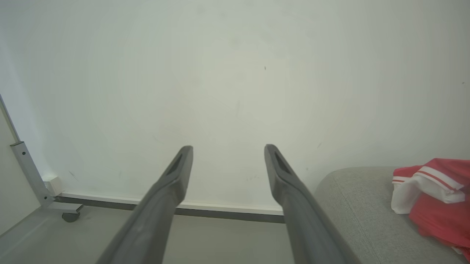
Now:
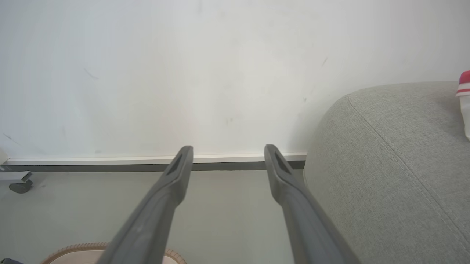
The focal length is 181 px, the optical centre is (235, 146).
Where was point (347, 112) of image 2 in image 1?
[331, 185]
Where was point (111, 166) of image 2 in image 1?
hidden
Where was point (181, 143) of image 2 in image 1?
[209, 193]
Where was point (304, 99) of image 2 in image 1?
[305, 169]
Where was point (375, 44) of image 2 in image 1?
[352, 137]
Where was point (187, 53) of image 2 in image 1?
[226, 134]
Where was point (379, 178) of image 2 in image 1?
[346, 230]
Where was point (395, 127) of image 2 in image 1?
[356, 199]
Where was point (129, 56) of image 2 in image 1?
[186, 131]
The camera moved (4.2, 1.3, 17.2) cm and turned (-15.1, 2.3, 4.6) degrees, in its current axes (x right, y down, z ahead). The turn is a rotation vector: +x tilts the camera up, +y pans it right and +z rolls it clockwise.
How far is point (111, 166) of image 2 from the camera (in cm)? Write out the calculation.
Match in image 1: hidden, so can't triangulate
Depth ≈ 64.7 cm
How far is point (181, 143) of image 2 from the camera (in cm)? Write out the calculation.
Match in image 1: (209, 193)
Lens distortion: small
Without the rotation = (209, 193) rotated by (15.1, -2.3, -4.6) degrees = (204, 147)
Disparity in x = 204 − 181 = 23 px
Pixels from centre = 204 − 235 = -31 px
Depth = (focal length × move right − pixels from centre × move ahead) / disparity = (181 × 4.2 − (-31) × 17.2) / 23 = (760.2 − (-533.2)) / 23 = 1293.4 / 23 = 56.2 cm
